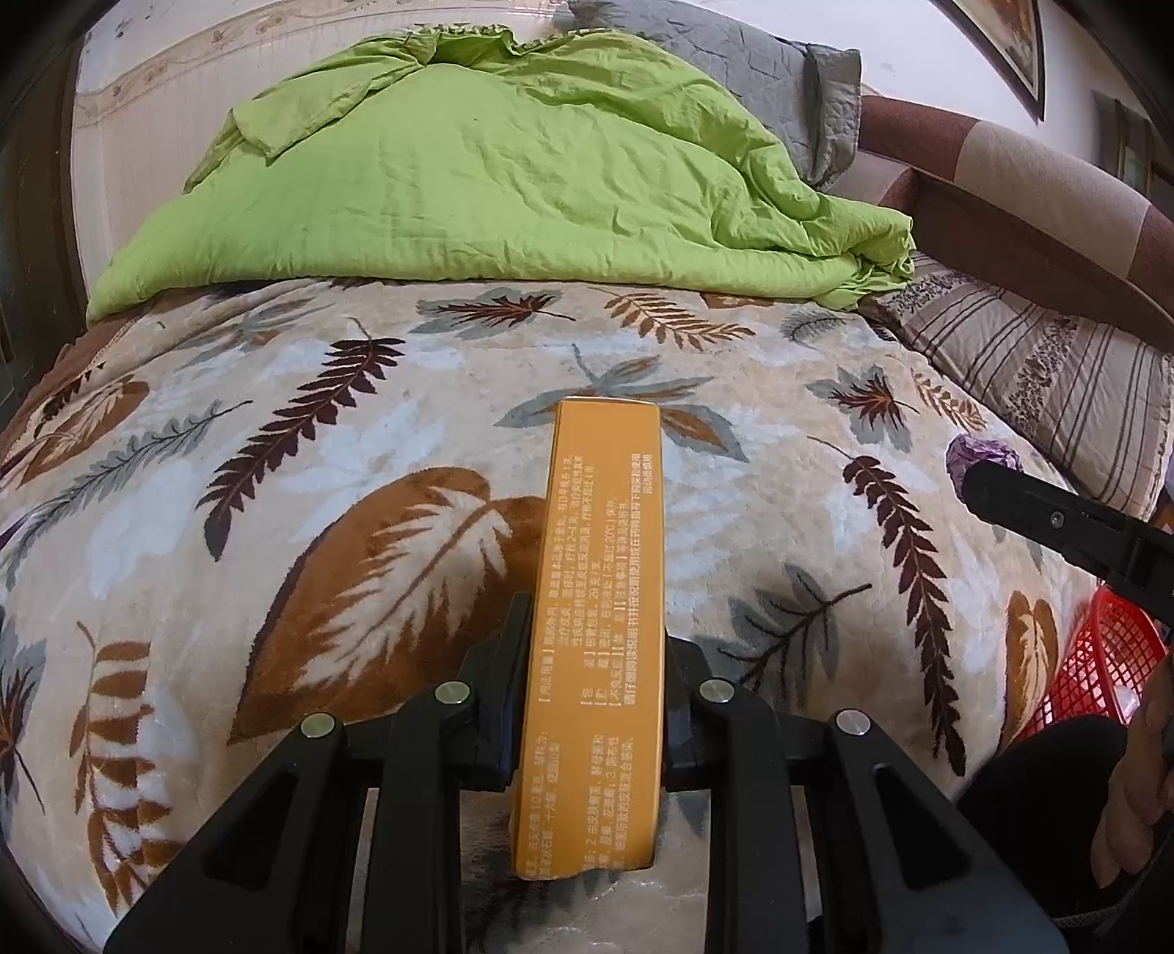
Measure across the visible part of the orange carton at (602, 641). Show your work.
Real size ≈ 2.4 cm
Edge pixels: (532, 636), (664, 646)
Size in pixels = √((664 − 532)² + (646 − 636)²) = 132 px
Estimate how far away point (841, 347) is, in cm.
47.0
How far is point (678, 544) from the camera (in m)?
0.208
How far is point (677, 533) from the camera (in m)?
0.214
